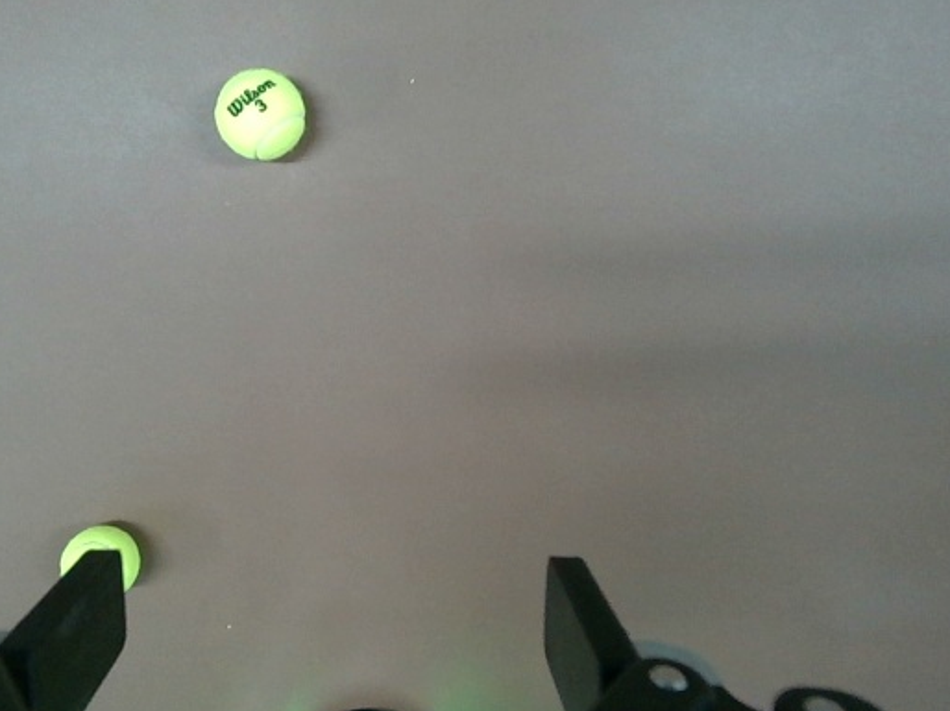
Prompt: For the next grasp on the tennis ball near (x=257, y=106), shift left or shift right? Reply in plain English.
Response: Left.

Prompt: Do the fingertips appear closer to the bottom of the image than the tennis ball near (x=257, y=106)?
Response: Yes.

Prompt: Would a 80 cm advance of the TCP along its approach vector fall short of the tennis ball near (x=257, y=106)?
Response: no

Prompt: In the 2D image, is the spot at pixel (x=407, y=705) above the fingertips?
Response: No.

